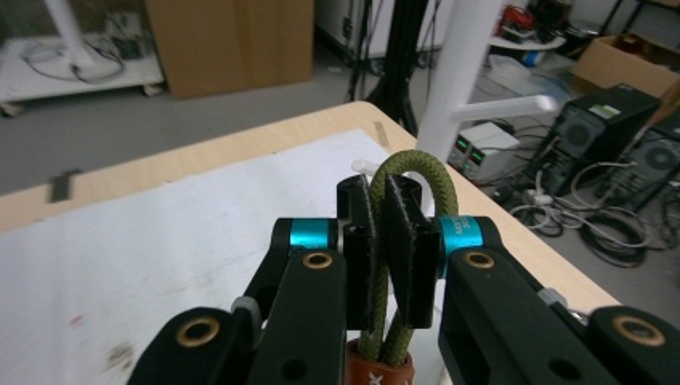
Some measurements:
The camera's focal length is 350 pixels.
Input: Note to self: check how much farther pixel column 222, row 130 is from the camera than pixel column 100, row 331. I need it in feet.
Output: Estimated 4.2 feet.
Input: Determine whether pixel column 631, row 185 or pixel column 530, row 342 is closer to the camera.
Output: Pixel column 530, row 342, by the look of it.
Input: Give the 3D distance separating pixel column 607, row 156 and pixel column 45, row 113. I need it in feet.
Output: About 7.8 feet.
Input: How far is pixel column 607, row 156 from me, looking through this camera? I need it in feet.
Output: Roughly 4.5 feet from the viewpoint.
Input: What's nearer the camera in this picture, pixel column 560, row 81 or pixel column 45, row 113?
Output: Pretty sure it's pixel column 45, row 113.
